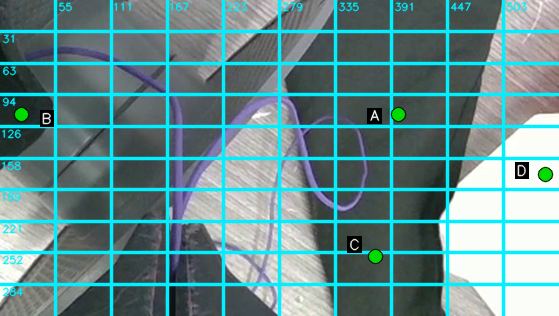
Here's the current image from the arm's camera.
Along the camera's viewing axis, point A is 0.364m out.
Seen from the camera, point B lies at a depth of 0.130m.
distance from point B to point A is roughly 0.266m
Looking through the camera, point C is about 0.354m away.
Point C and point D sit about 0.096m from each other.
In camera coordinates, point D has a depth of 0.325m.
